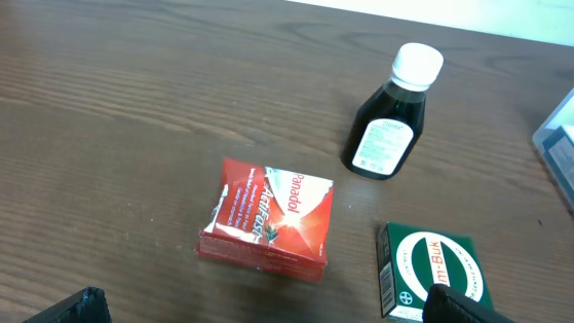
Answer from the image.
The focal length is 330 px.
From the wrist camera's view, if the gripper slides left, is it moving toward or away from the barcode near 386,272?
Answer: away from
In which direction, right or left, would the white cap near 418,61 travel across the frame if it were taken away from the middle?
Answer: right
